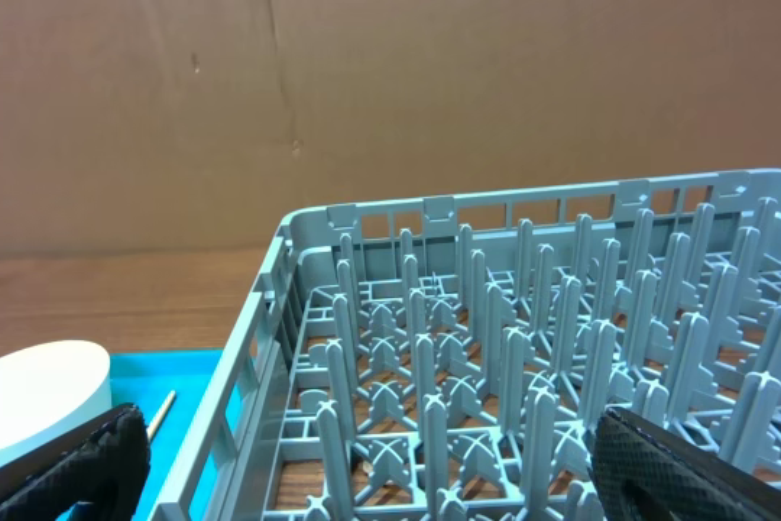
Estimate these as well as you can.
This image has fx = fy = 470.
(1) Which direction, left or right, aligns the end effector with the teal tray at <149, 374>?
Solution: The answer is left.
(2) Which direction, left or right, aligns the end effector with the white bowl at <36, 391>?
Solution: The answer is left.
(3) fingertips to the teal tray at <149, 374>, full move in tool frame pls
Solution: Shift 0.196 metres left, 0.194 metres down and 0.261 metres forward.
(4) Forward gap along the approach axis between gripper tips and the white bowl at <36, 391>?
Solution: Still 0.191 metres.
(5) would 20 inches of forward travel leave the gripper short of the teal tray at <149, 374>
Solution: Nope
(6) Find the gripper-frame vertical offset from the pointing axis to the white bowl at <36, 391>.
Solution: Move the gripper 0.155 metres down.
